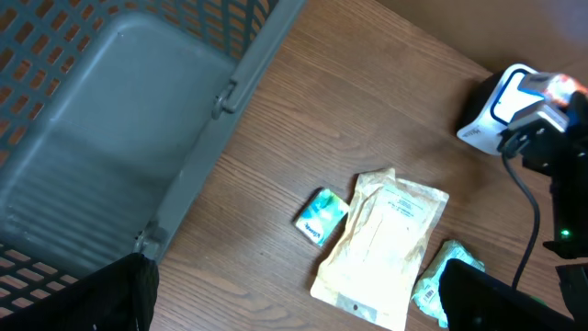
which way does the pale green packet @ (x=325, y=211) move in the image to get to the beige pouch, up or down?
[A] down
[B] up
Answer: [A]
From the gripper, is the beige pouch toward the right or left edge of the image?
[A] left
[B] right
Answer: [B]
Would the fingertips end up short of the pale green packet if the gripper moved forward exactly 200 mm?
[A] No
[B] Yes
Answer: [B]
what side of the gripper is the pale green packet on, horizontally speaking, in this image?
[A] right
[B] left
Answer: [A]
